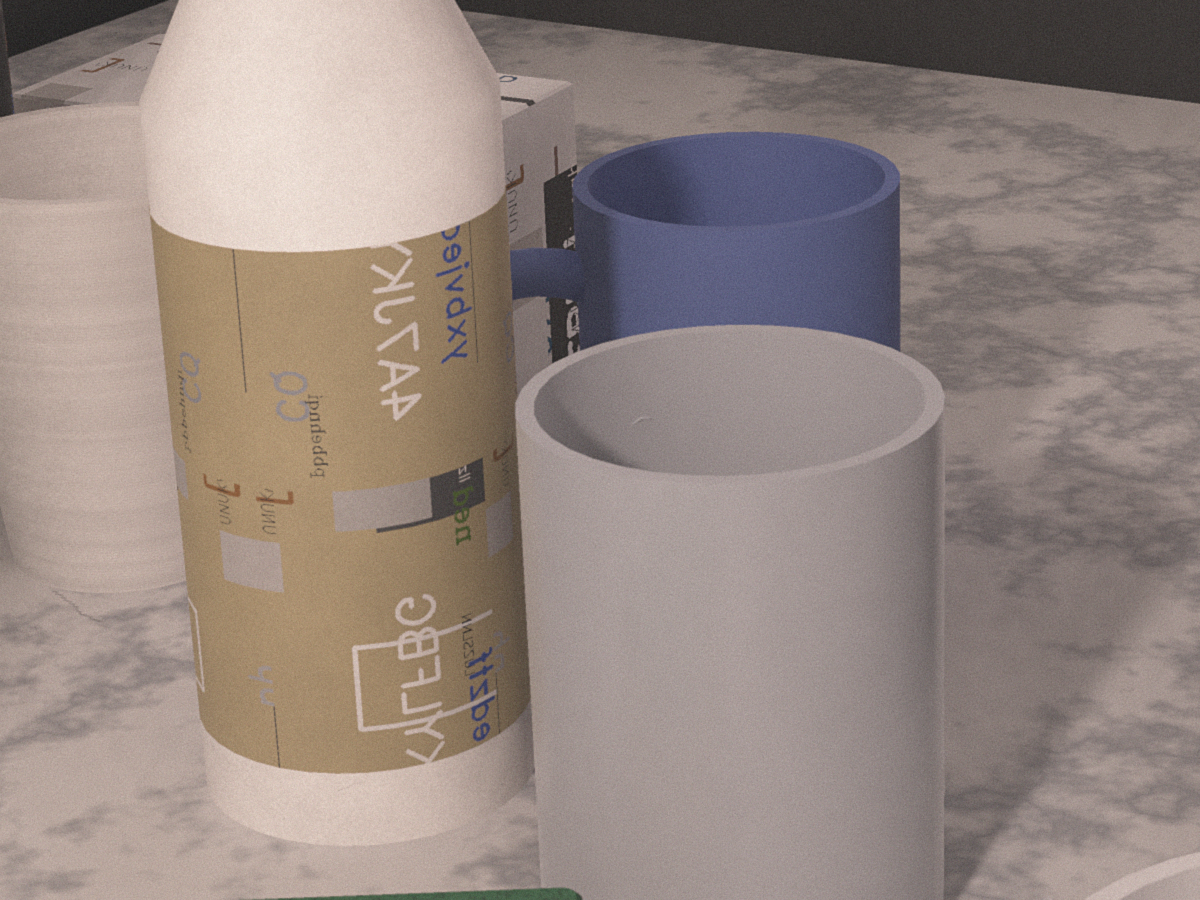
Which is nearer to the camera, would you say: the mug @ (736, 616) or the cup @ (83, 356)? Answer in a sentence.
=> Of the cup @ (83, 356) and the mug @ (736, 616), the one nearer the lens is the mug.
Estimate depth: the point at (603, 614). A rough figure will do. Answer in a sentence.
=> Measured from the camera, the point at (603, 614) is 500 mm away.
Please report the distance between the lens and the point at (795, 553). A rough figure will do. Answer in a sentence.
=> In camera coordinates, the point at (795, 553) has a depth of 489 mm.
